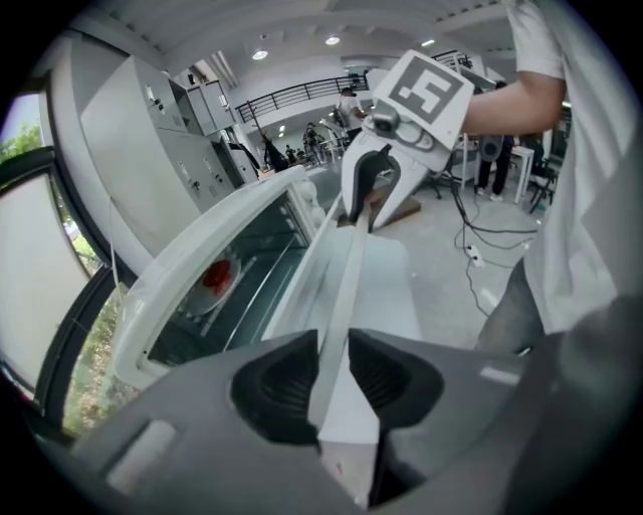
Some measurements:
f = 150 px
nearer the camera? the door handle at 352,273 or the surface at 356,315 The door handle at 352,273 is nearer.
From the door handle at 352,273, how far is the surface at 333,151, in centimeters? Looks like 577.6 centimeters.
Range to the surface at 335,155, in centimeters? Estimated at 468.9 centimeters.
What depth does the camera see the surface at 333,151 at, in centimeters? Around 464.0 centimeters.
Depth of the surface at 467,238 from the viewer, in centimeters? That's 112.7 centimeters.
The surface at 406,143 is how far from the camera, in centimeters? It's about 12.5 centimeters away.
